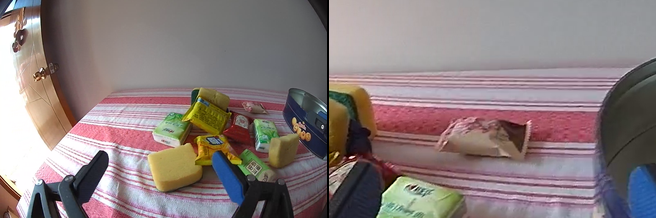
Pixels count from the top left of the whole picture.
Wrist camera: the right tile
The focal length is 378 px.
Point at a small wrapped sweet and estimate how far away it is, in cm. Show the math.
Position in the image: (484, 137)
Edge pixels: (441, 133), (528, 142)
Size in pixels = √((528 − 441)² + (142 − 133)²) = 87 px
True size ≈ 7.0 cm
Depth = focal length × true size / size in pixels = 378 × 7.0 / 87 = 30.4 cm
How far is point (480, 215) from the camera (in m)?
0.234
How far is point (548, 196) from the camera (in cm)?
24.5
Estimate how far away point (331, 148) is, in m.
0.266
